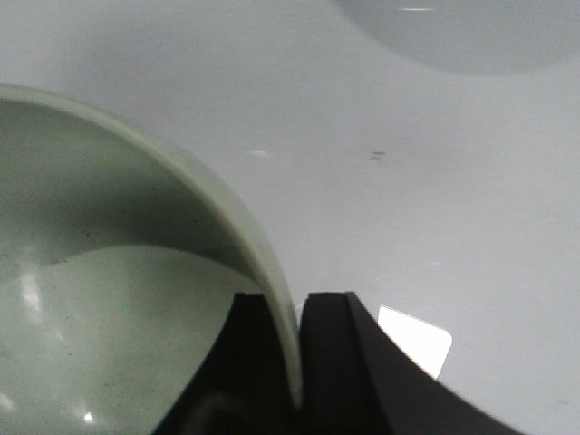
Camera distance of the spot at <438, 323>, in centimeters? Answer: 21.8 cm.
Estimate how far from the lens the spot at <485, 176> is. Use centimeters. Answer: 21.1 cm.
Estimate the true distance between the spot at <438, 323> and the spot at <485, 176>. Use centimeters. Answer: 7.4 cm.
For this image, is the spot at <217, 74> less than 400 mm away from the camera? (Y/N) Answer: Y.
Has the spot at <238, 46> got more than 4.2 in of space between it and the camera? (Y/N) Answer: Y.
